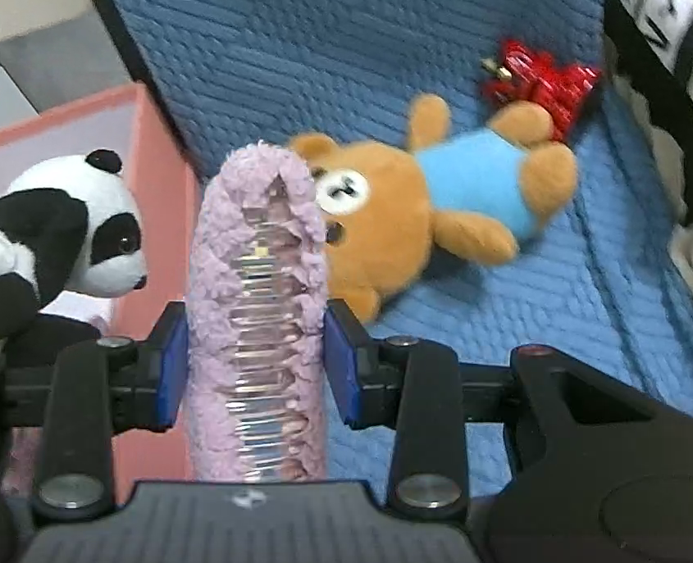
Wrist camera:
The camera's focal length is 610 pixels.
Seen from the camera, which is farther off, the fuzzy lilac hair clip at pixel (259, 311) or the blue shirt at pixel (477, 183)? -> The blue shirt
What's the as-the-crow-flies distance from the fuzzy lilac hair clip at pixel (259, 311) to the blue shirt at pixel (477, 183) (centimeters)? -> 28.7 cm
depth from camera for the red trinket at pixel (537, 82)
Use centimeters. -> 40.8 cm
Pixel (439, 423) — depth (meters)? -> 0.079 m
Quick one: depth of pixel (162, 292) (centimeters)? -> 38.1 cm
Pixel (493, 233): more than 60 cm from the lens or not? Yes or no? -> No
